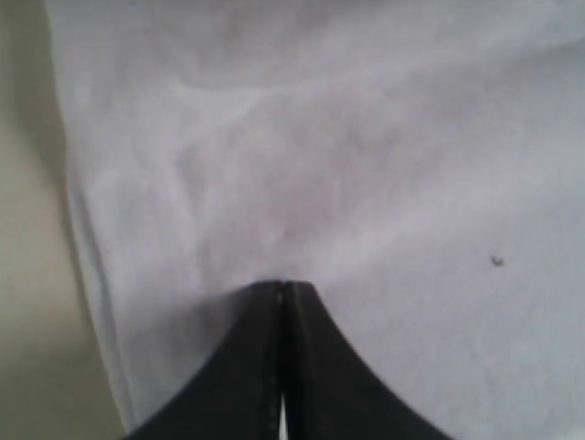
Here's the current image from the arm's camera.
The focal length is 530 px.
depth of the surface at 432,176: 5.0 in
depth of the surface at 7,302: 4.6 in
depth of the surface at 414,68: 5.0 in
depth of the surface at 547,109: 5.2 in
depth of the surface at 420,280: 5.1 in
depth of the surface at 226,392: 3.0 in
